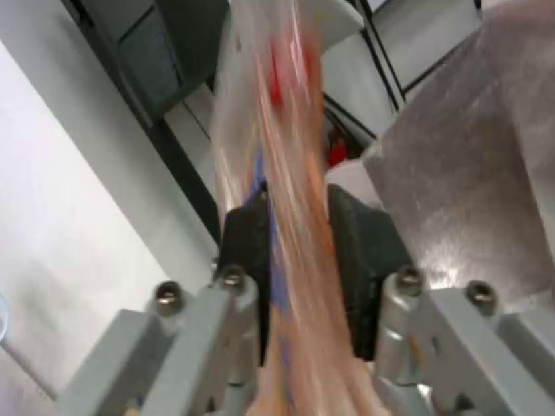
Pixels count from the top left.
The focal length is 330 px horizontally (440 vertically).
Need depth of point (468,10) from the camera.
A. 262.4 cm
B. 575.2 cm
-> A
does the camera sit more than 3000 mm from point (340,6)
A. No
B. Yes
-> A
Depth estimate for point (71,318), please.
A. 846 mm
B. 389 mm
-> A
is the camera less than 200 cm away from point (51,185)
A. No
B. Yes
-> B
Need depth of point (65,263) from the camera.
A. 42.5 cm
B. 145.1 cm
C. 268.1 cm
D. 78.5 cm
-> D
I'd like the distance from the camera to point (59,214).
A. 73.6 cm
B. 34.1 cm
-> A
